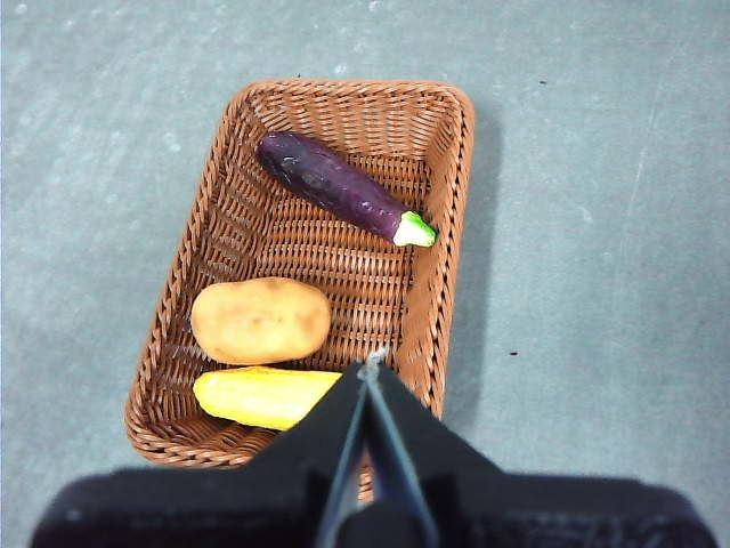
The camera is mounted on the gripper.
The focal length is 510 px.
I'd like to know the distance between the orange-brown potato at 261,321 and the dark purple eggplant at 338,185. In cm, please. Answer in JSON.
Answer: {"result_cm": 12}
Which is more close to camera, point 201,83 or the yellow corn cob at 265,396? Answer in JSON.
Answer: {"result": "yellow corn cob at 265,396"}
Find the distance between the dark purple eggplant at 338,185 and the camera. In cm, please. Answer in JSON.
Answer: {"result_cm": 37}
